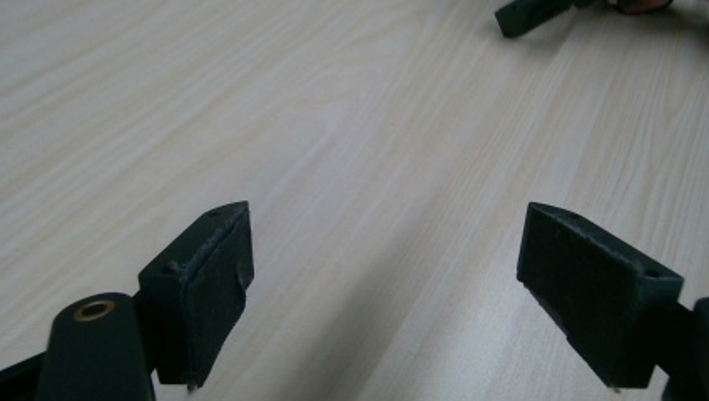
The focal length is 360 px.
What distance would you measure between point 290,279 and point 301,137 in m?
0.075

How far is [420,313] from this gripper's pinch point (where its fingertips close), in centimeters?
6.0

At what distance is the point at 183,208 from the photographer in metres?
0.163

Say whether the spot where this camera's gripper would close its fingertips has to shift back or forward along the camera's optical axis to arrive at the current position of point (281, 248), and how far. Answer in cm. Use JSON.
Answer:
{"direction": "forward", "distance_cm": 4.6}

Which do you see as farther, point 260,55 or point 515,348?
point 260,55

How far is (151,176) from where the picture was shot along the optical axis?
0.169 meters

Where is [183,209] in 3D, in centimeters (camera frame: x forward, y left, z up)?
(16.3, 7.7, -0.4)

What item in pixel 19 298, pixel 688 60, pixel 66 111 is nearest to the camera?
pixel 19 298

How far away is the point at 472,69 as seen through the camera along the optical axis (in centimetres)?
22.8

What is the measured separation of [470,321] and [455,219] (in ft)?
0.157

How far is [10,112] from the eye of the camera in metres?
0.176

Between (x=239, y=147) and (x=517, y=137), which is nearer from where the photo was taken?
(x=239, y=147)

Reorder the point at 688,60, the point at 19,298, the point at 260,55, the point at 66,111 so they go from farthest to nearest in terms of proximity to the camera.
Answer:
the point at 688,60
the point at 260,55
the point at 66,111
the point at 19,298

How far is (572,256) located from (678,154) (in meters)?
0.199

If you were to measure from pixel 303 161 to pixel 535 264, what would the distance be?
0.122 meters

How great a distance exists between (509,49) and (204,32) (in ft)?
0.640

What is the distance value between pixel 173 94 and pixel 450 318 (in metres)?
0.179

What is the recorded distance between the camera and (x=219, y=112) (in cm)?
19.1

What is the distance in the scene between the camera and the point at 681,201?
0.642 ft

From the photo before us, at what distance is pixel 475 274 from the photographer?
164mm

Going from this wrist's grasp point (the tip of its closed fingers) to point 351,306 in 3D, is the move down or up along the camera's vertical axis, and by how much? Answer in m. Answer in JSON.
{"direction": "down", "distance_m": 0.037}

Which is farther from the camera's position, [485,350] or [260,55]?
[260,55]

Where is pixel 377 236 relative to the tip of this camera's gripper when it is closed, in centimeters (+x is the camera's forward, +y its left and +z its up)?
(5.4, -0.1, -0.9)

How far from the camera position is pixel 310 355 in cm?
14.1

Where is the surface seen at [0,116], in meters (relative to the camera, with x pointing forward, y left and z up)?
(0.175, 0.171, 0.041)

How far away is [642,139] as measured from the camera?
0.702 ft

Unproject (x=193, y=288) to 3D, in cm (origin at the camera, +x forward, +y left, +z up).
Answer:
(6.5, 2.9, -1.6)
